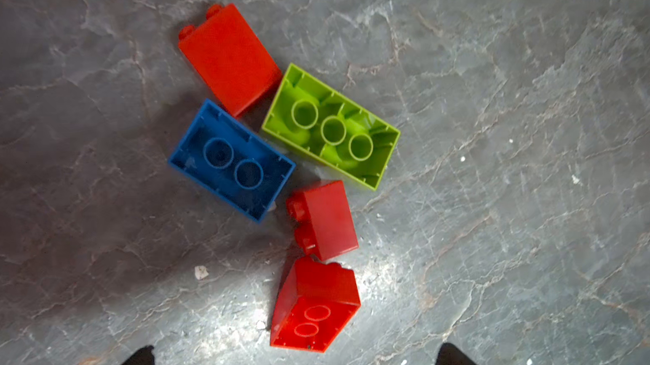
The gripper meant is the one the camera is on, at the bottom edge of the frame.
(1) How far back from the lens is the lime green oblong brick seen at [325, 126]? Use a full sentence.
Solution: The camera sees the lime green oblong brick seen at [325, 126] at a depth of 145 mm.
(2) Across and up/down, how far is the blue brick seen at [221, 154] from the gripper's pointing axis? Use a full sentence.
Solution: In the end effector's frame, pointing the fingers straight at the blue brick seen at [221, 154] calls for a shift of 33 mm left and 46 mm up.
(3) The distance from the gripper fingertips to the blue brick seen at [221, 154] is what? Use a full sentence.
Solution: The distance separating the blue brick seen at [221, 154] from the fingertips is 87 mm.
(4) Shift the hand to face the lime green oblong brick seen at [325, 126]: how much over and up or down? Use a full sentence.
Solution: Aiming the tool tip at the lime green oblong brick seen at [325, 126] without moving forward requires 17 mm right and 54 mm up.
